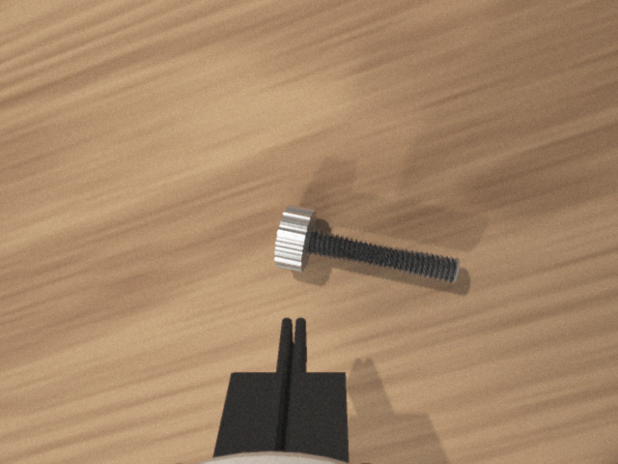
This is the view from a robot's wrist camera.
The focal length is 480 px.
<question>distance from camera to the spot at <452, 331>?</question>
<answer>approx. 184 millimeters</answer>
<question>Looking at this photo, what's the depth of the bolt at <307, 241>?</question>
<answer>approx. 175 millimeters</answer>
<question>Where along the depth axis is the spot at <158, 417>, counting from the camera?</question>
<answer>approx. 207 millimeters</answer>
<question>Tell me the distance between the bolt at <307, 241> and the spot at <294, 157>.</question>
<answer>approx. 37 millimeters</answer>
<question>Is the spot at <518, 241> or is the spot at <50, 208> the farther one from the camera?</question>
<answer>the spot at <50, 208></answer>
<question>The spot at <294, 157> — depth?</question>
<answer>approx. 190 millimeters</answer>
